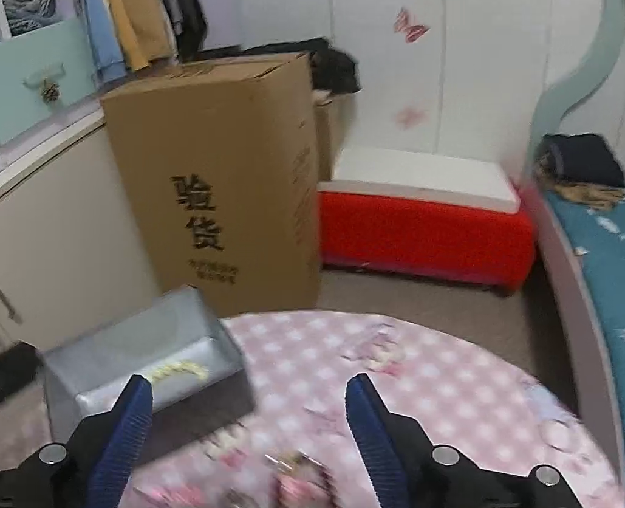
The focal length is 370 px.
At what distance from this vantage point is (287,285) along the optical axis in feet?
3.28

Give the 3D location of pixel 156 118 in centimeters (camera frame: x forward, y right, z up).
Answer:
(74.7, -33.5, 31.1)

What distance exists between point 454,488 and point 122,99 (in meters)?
0.91

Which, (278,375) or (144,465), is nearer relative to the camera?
(144,465)

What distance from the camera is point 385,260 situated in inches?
51.70

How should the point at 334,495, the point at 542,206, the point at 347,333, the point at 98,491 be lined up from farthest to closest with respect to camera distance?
the point at 542,206 > the point at 347,333 > the point at 334,495 > the point at 98,491

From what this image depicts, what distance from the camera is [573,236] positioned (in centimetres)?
92.3

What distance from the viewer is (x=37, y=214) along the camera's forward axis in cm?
64.4

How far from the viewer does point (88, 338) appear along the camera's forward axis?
0.817ft

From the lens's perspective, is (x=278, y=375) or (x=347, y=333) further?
(x=347, y=333)

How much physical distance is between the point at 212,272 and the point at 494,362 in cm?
85.5

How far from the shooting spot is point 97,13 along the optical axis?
0.72 metres

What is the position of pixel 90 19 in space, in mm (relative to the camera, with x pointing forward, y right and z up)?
(722, -545, 644)

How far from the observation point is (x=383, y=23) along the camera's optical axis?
1.14m

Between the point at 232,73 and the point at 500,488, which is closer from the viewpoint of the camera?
the point at 500,488

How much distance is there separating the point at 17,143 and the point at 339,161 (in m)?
1.03

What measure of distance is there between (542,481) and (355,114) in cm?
144.7

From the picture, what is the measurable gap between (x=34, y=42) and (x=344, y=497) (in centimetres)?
103.9

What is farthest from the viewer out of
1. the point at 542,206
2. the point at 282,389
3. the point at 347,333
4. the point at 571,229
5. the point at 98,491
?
the point at 542,206

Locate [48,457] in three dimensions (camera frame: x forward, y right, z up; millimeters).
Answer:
(58, -56, -44)

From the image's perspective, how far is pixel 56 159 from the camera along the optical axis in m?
0.68

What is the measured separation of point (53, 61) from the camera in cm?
68.4

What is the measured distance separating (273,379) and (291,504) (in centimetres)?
10.7
